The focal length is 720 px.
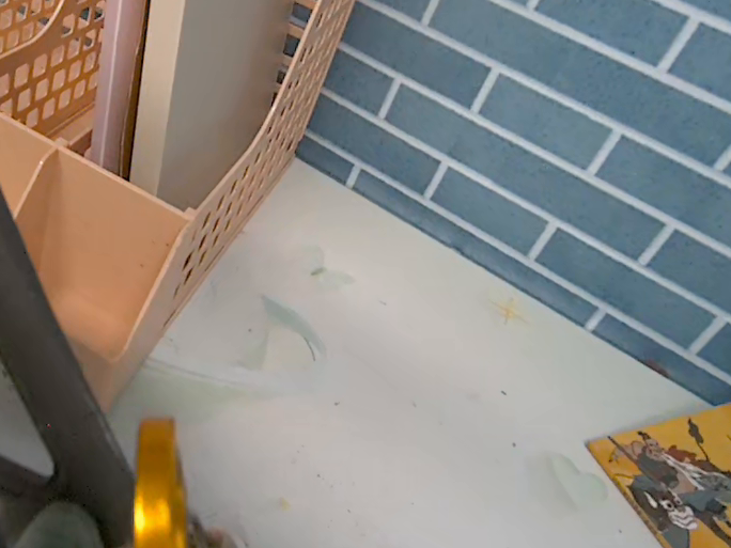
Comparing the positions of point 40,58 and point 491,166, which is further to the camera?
point 491,166

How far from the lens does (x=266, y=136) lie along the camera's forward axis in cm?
47.1

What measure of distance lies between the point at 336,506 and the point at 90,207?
197mm

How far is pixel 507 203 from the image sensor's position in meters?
0.64

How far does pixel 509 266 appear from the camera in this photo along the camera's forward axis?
66.1 centimetres

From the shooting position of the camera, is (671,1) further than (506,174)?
No

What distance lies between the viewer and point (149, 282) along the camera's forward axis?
1.267 feet

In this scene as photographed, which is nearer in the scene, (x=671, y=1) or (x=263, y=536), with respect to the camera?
(x=263, y=536)

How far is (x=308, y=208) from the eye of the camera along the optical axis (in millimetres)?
591

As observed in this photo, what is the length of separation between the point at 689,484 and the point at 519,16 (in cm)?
30.7

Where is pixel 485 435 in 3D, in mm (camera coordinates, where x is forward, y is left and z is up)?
(499, -66, -91)

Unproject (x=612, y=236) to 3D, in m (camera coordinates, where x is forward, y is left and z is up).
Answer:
(0.622, -0.175, 0.030)

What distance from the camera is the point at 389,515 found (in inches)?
16.46

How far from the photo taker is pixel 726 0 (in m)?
0.53

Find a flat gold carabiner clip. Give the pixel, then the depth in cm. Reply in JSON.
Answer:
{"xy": [158, 521], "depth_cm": 8.5}

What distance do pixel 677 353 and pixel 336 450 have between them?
32.6 cm

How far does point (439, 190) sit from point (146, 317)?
34.5cm

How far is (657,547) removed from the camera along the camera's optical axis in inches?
19.64
